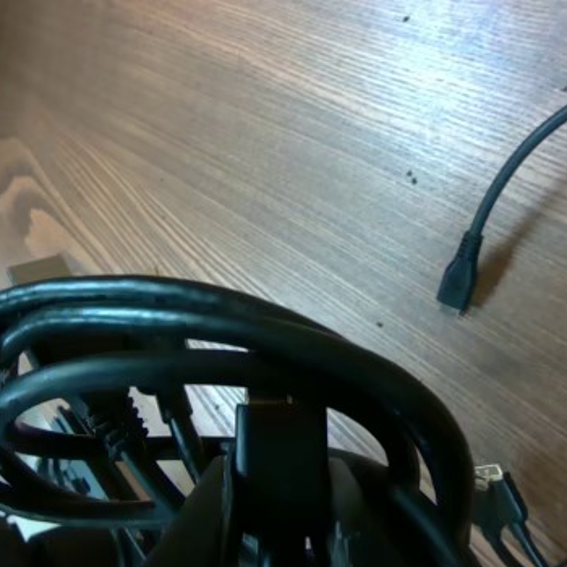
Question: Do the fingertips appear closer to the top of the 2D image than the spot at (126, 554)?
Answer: Yes.

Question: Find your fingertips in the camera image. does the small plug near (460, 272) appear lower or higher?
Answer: In the camera image, the small plug near (460, 272) appears higher than the fingertips.

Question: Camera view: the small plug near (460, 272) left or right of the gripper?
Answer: Right, no doubt.

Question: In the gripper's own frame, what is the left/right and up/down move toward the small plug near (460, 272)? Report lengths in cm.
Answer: Move the gripper 8.4 cm right and 2.6 cm down.

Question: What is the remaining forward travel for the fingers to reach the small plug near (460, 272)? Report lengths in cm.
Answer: About 16.2 cm along the axis.

